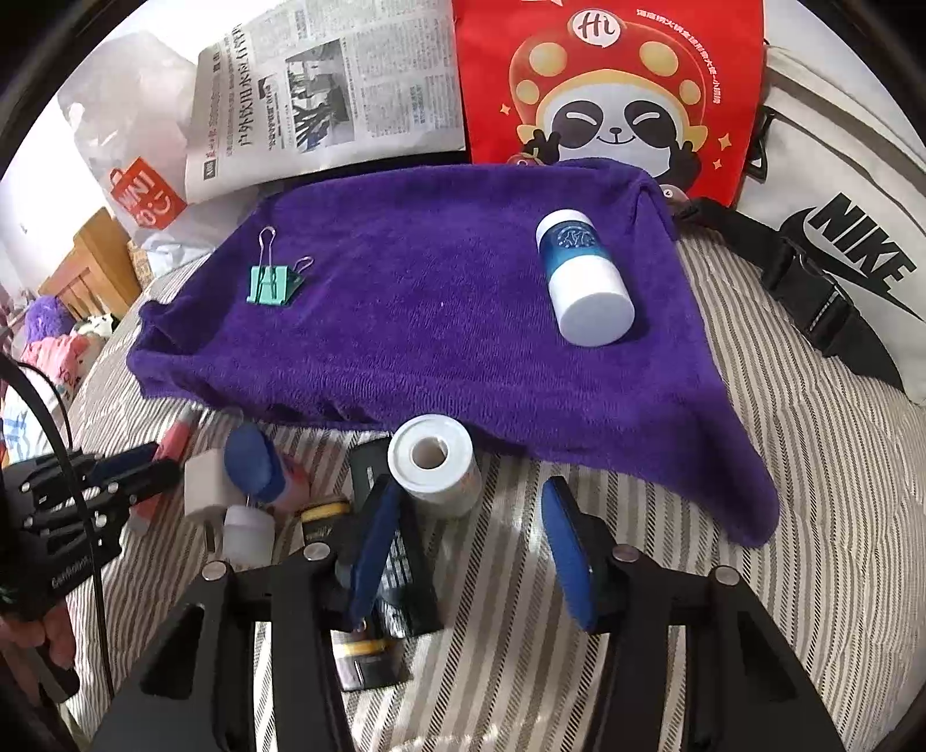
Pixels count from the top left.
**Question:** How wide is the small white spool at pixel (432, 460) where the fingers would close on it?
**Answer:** 2.7 centimeters

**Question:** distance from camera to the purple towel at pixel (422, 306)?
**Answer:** 19.1 centimeters

